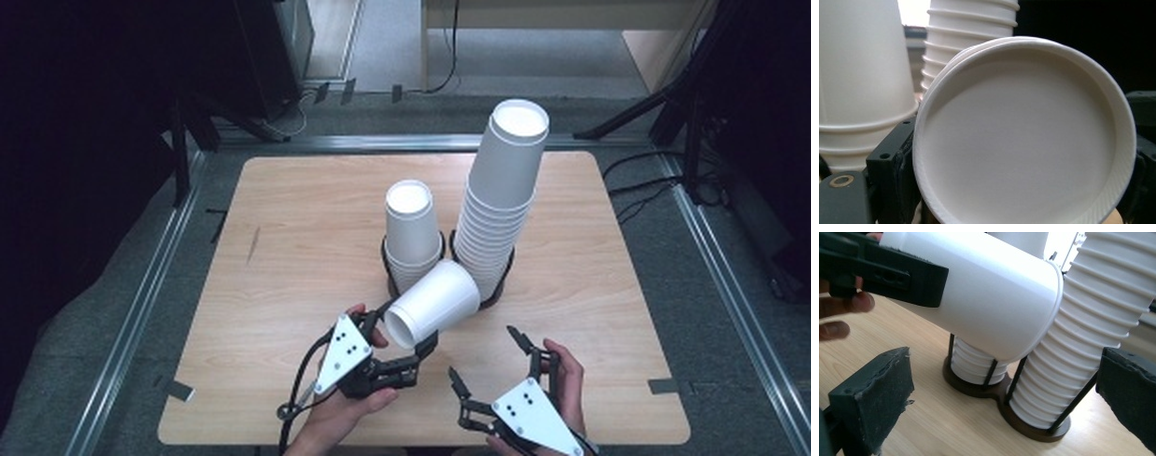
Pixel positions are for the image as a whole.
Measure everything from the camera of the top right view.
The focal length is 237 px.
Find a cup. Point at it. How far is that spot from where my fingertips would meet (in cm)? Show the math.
Where the fingertips would meet: pixel (1003, 143), depth ≈ 11.4 cm
Cup: pixel (1024, 144), depth ≈ 7.8 cm
Forward = object depth - fingertip depth = 7.8 - 11.4 = -3.6 cm
Right of the fingertips ≈ 0.4 cm
Down from the fingertips ≈ -0.2 cm
Straight-line distance = √(forward² + right² + down²) = √((-3.6)² + 0.4² + (-0.2)²) = 3.6 cm
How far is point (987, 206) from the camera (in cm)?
8.0
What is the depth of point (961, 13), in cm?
19.0
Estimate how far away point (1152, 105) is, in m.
0.165
